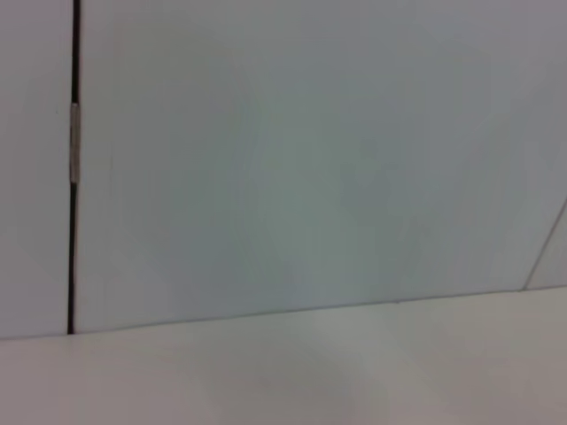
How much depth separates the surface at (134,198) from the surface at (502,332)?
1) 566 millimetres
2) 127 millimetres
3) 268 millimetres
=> 2) 127 millimetres
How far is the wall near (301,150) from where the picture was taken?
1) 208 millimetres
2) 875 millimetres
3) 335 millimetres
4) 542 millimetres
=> 3) 335 millimetres
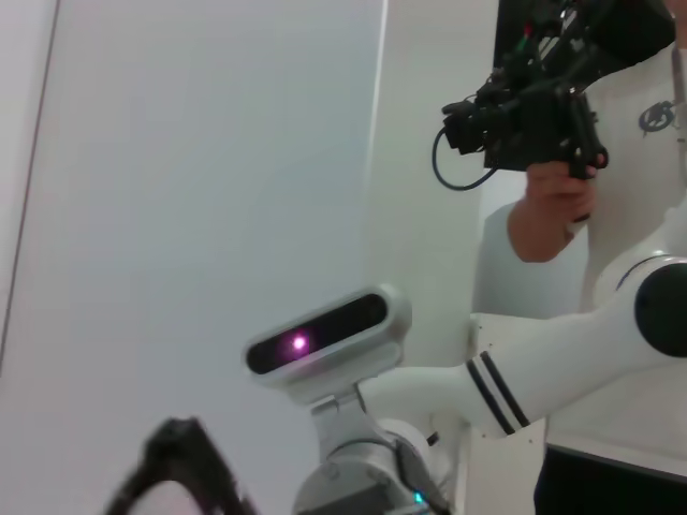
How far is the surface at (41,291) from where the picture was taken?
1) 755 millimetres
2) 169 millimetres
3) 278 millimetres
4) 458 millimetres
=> 1) 755 millimetres
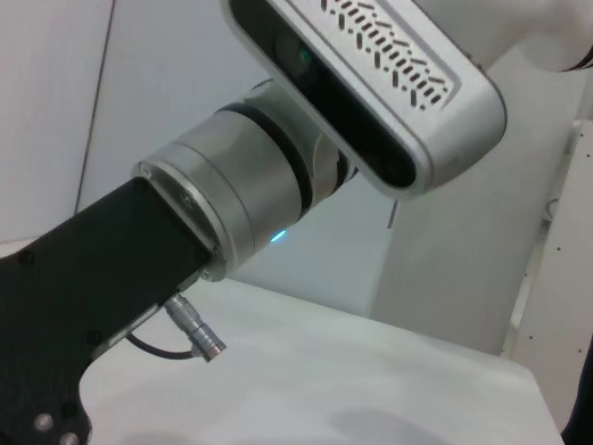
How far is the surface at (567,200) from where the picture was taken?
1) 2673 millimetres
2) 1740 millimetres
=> 2) 1740 millimetres
